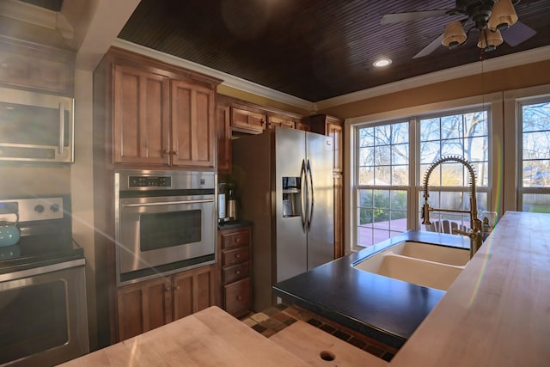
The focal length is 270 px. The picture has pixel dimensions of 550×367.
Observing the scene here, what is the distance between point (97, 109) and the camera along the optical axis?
2.02m

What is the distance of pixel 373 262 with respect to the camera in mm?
1468

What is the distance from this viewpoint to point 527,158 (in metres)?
2.69

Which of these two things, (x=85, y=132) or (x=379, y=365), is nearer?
(x=379, y=365)

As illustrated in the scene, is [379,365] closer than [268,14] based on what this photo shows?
Yes

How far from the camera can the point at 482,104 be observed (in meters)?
2.88

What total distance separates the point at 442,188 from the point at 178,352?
3522 mm

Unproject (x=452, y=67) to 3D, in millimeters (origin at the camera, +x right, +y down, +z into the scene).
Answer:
(1979, -1294, 2957)

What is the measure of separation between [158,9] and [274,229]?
2.02 metres

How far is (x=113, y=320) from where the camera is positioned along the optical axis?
5.90 ft

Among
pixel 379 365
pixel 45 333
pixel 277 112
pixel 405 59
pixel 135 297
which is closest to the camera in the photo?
pixel 379 365

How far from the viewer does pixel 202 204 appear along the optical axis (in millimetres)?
2229

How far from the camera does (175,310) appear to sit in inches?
81.6

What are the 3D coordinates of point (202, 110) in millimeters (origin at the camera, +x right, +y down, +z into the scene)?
(-618, -622, 2258)

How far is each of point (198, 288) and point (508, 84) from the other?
3.62m

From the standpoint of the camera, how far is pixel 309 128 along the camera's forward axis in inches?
149

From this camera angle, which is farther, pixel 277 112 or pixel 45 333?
pixel 277 112

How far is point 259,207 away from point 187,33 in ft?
5.53

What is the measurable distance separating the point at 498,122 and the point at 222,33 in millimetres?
2902

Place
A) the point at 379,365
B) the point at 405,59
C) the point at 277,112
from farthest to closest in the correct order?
the point at 277,112, the point at 405,59, the point at 379,365

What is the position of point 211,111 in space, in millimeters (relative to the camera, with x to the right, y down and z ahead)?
(-551, -630, 2314)

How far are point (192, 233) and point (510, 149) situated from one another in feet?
10.6

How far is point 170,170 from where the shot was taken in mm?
2059
